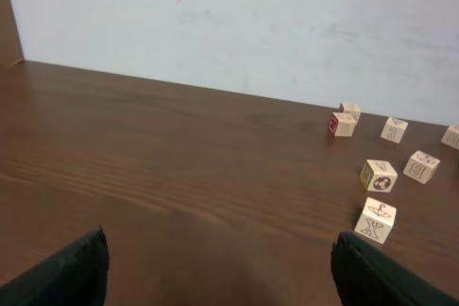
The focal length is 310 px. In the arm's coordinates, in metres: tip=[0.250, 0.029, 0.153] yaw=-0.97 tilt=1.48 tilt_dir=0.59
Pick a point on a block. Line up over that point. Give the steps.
Block: pixel (377, 217)
Going straight down, the gripper lands: below the picture
Gap right in the picture ≈ 0.172 m
Gap up in the picture ≈ 0.157 m
Picture right, in the arm's axes = (cos(yaw), sin(yaw)) = (cos(-0.97), sin(-0.97)) = (0.565, -0.825)
Picture up, in the arm's axes = (-sin(yaw), cos(yaw)) = (0.825, 0.565)
Move = gap right · picture right + gap up · picture up = 0.172 · (0.565, -0.825) + 0.157 · (0.825, 0.565) = (0.227, -0.053) m
New position = tip + move = (0.250, 0.029) + (0.227, -0.053) = (0.477, -0.024) m
Length of the move = √(0.227² + (-0.053)²) = 0.233 m
Lined up already (within 0.02 m)? 0.233 ≥ 0.02, so no
